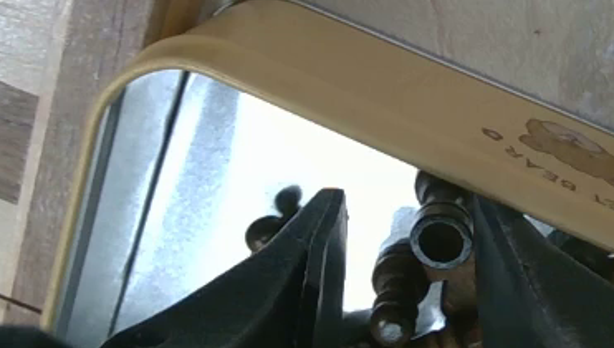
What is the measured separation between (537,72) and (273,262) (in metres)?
0.094

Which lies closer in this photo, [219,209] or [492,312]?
[492,312]

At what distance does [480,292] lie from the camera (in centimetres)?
12.3

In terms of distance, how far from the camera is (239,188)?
0.194 m

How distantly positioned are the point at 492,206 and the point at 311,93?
1.48 inches

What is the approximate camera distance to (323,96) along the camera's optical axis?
127 mm

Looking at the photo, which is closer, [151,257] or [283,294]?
[283,294]

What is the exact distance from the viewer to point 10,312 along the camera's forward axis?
0.653 feet

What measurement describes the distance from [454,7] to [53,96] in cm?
9.3

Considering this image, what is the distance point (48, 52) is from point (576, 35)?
11.9cm

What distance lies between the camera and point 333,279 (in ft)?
0.381

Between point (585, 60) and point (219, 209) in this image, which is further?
point (219, 209)

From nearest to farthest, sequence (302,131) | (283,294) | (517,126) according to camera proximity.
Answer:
(283,294), (517,126), (302,131)

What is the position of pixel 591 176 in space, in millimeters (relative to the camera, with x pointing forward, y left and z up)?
(139, -58, -1)

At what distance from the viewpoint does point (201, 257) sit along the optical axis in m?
0.206

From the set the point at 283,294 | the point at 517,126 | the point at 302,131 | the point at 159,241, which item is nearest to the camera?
the point at 283,294

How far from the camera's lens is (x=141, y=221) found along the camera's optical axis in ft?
0.669

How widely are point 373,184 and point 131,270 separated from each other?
7.5 centimetres

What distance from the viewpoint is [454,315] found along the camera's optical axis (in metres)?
0.175

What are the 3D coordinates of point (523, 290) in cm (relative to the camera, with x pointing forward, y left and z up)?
(8.8, -2.7, -1.5)

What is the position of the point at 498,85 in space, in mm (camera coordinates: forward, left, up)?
(169, -47, 21)

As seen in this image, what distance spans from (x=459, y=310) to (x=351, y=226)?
0.118 feet

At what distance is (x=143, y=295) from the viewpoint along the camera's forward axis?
21.5 cm
